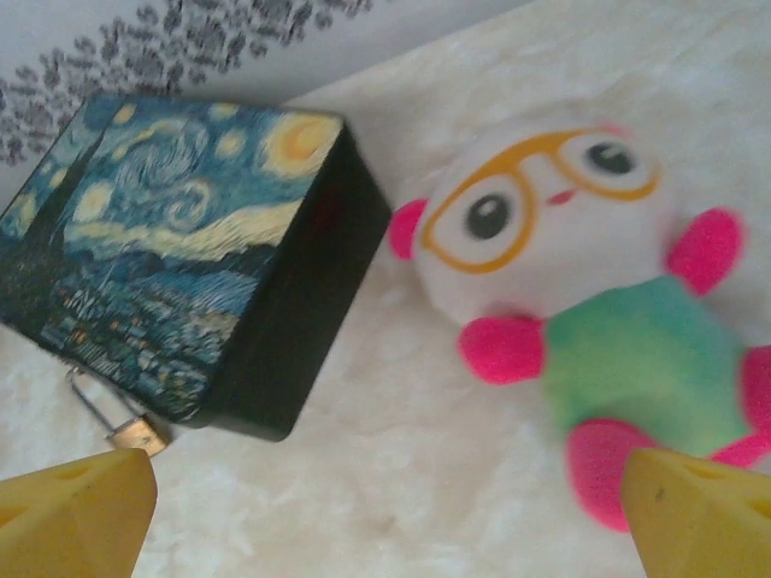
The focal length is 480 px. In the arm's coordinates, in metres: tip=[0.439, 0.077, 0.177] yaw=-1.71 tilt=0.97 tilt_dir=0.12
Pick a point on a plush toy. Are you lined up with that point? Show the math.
Plush toy: pixel (578, 325)
Spot straight below the gripper: (503, 510)
Offset right in the image ≈ 0.046 m
Offset up in the image ≈ 0.065 m
Image right, in the arm's axes = (cos(yaw), sin(yaw)) = (cos(-1.71), sin(-1.71)) = (-0.139, -0.990)
Image up, in the arm's axes = (-sin(yaw), cos(yaw)) = (0.990, -0.139)
Move = offset right × image right + offset up × image up = 0.046 × (-0.139, -0.990) + 0.065 × (0.990, -0.139) = (0.058, -0.055) m
New position = tip + move = (0.439, 0.077) + (0.058, -0.055) = (0.497, 0.022) m
Distance to move = √(0.058² + (-0.055)²) = 0.080 m
Lined up (within 0.02 m)? 0.080 ≥ 0.02, so no
